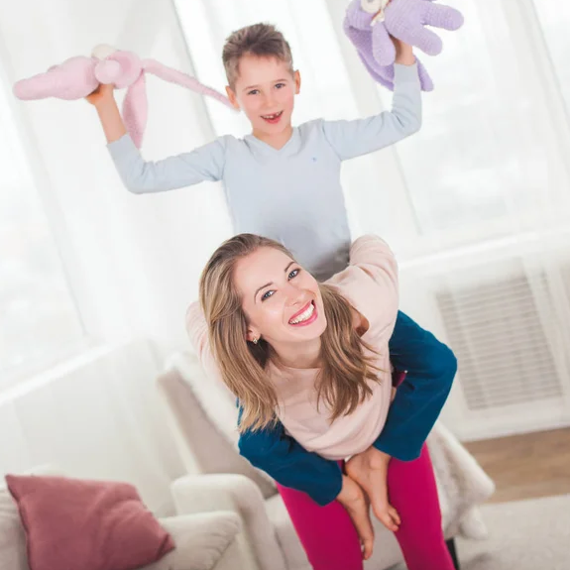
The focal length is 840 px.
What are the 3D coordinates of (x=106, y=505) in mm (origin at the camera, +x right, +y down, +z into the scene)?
(-441, 543, 2082)

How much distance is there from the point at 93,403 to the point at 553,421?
5.50ft

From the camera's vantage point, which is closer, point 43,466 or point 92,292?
point 43,466

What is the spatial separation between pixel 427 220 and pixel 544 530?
133 centimetres

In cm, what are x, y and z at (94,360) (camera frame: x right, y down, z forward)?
(-68, 27, 302)

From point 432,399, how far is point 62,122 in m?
2.11

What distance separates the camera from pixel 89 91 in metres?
1.60

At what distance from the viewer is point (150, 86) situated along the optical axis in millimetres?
3323

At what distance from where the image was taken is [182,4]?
10.9 ft

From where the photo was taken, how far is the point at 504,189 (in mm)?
3048

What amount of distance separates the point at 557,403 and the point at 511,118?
1059mm

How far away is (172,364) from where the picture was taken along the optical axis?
258cm

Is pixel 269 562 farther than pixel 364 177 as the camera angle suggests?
No

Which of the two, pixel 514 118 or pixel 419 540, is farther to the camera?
pixel 514 118

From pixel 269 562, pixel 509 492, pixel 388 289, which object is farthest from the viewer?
pixel 509 492

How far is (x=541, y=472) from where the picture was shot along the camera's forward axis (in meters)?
2.75

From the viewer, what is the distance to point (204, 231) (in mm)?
3394

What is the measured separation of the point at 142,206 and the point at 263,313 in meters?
2.03

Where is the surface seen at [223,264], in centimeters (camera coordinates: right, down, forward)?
(-11, -4, 147)

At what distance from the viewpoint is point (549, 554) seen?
219 centimetres

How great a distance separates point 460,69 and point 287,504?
196 cm

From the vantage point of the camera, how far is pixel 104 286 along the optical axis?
3226 mm

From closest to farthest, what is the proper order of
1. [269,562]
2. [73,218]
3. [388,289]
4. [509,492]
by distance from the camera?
[388,289] → [269,562] → [509,492] → [73,218]
